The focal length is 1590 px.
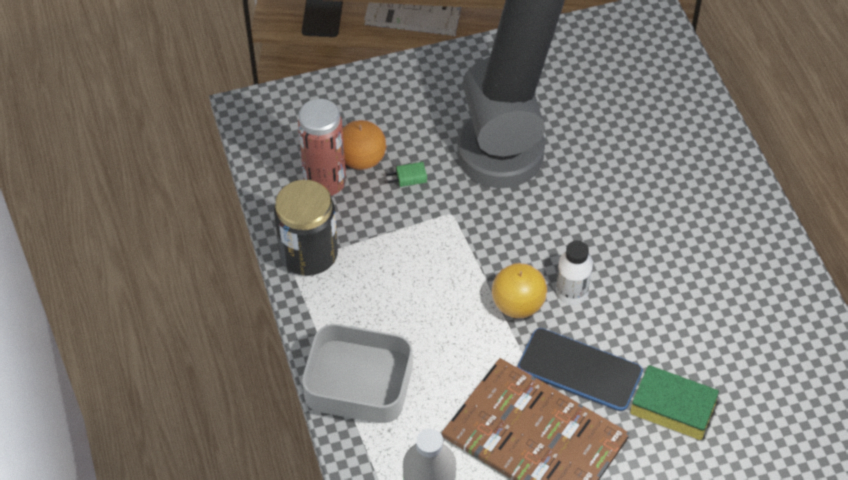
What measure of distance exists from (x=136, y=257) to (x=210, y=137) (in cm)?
33.5

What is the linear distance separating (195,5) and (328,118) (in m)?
1.56

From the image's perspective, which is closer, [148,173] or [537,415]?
[537,415]

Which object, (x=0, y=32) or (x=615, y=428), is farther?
(x=0, y=32)

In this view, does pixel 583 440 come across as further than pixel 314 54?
No

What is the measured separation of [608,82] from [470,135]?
0.815 ft

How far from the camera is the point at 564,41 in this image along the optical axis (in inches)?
95.39

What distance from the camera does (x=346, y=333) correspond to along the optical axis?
6.851ft

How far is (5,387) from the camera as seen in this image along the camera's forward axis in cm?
178.2

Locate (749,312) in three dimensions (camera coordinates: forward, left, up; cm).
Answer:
(213.6, -43.7, -9.7)

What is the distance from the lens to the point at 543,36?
2051 millimetres

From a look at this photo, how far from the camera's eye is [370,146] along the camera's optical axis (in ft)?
7.33

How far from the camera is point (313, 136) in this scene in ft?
7.03

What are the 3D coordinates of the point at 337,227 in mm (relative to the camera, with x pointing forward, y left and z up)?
(2220, 121, 17)

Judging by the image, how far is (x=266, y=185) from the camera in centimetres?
226.4

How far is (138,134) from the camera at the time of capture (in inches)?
133.30

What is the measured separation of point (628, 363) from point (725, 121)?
1.484 feet
